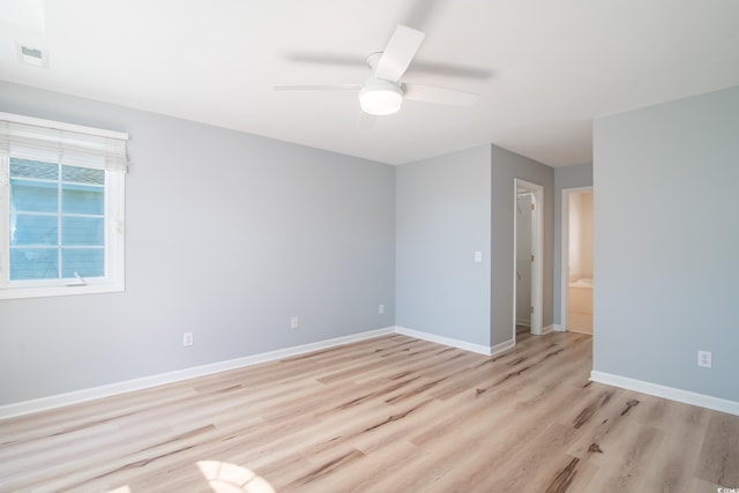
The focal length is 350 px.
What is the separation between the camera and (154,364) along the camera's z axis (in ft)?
10.3

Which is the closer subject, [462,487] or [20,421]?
[462,487]

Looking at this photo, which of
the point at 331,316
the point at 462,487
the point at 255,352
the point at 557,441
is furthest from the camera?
the point at 331,316

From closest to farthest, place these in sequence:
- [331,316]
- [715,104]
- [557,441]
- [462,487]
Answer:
1. [462,487]
2. [557,441]
3. [715,104]
4. [331,316]

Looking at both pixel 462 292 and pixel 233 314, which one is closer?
pixel 233 314

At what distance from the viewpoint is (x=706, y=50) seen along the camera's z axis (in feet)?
6.99

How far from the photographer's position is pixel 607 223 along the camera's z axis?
321 cm

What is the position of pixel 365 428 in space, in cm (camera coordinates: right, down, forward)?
(-3, 126, 242)

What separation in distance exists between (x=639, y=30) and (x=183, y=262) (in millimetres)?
3764

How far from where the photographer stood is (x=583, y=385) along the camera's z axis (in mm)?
3188

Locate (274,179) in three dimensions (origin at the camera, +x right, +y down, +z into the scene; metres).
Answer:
(-1.06, -0.75, 3.91)

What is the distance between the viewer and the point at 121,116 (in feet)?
9.84

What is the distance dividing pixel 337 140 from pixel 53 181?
2549mm

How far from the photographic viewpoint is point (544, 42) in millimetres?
2057

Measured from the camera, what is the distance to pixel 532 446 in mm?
2215

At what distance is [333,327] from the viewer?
443cm

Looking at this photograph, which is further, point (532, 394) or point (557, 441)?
point (532, 394)

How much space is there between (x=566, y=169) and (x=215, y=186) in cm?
474

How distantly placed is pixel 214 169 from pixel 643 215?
3.96 meters

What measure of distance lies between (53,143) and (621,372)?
201 inches

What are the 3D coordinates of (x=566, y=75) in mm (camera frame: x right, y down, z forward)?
(1377, -1196, 2455)

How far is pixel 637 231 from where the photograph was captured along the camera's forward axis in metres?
3.05

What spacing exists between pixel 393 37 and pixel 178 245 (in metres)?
2.66
